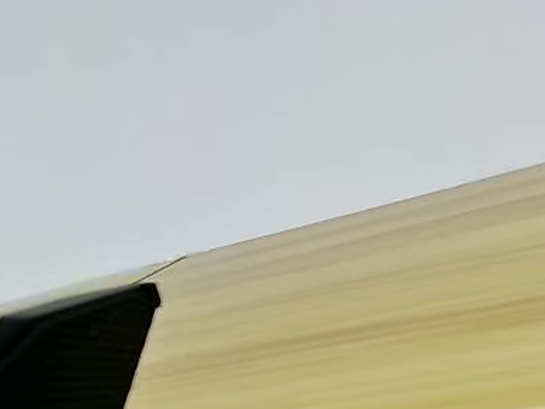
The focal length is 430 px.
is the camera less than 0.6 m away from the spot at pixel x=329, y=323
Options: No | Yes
Yes
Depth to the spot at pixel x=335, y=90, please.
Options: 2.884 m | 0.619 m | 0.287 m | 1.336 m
0.619 m
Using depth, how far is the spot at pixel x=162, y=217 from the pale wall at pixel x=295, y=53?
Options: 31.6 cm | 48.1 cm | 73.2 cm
31.6 cm
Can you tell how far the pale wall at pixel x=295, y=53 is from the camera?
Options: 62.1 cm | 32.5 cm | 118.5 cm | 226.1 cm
62.1 cm
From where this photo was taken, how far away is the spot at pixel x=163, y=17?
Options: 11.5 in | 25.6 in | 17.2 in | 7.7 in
25.6 in
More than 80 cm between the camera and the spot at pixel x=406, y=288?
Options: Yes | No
No
